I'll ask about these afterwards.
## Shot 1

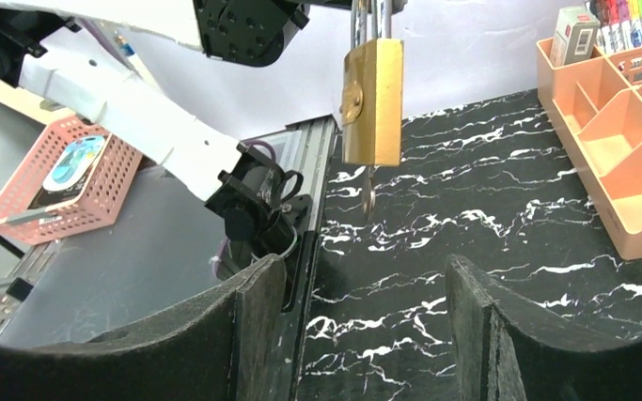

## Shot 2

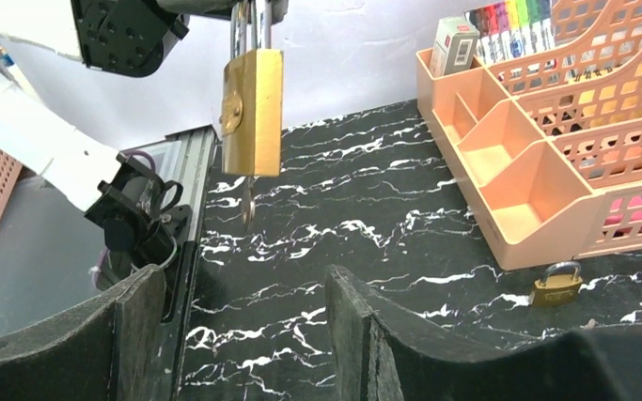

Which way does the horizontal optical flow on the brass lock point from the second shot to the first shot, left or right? Right
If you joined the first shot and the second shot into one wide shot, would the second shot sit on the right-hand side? Yes
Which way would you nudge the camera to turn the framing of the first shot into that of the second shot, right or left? Right
